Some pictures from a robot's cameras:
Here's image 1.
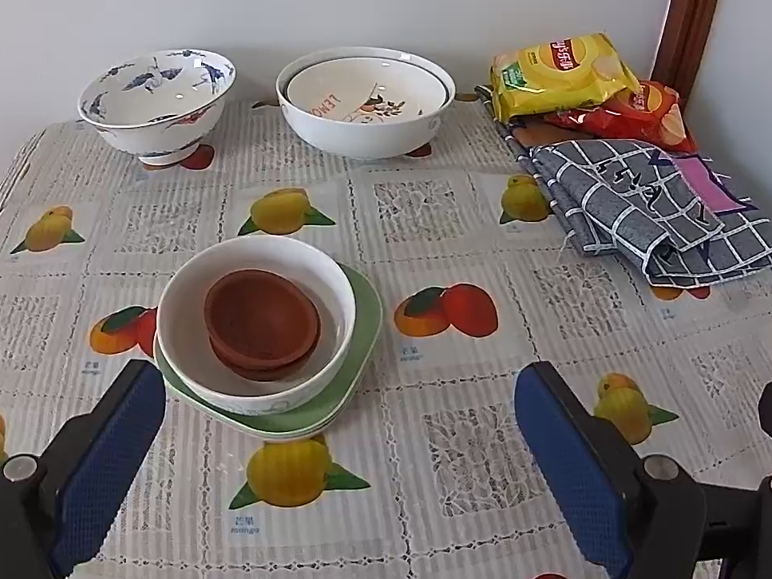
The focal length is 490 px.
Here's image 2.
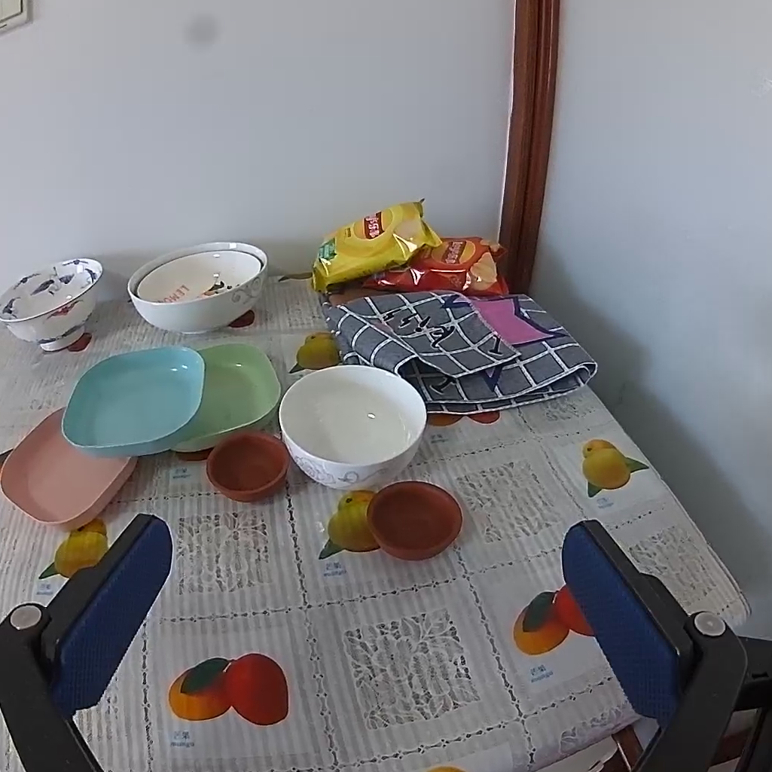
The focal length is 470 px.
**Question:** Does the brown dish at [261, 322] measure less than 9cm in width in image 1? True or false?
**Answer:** True.

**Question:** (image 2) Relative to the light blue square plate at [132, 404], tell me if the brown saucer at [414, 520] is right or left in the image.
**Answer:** right

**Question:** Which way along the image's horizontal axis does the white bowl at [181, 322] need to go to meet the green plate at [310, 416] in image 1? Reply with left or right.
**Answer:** right

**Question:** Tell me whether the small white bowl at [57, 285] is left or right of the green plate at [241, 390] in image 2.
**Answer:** left

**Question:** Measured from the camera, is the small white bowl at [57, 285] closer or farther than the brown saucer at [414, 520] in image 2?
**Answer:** farther

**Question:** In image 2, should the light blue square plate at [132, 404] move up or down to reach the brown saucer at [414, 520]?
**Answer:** down

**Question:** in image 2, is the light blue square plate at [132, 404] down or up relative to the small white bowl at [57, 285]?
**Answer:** down

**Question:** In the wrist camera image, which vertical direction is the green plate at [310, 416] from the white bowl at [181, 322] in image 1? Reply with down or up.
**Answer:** down

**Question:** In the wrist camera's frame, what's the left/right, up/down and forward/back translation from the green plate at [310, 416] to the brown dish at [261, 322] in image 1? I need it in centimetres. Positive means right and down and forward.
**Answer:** [-3.2, -5.2, +3.0]

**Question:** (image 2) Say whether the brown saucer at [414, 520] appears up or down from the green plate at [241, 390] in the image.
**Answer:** down

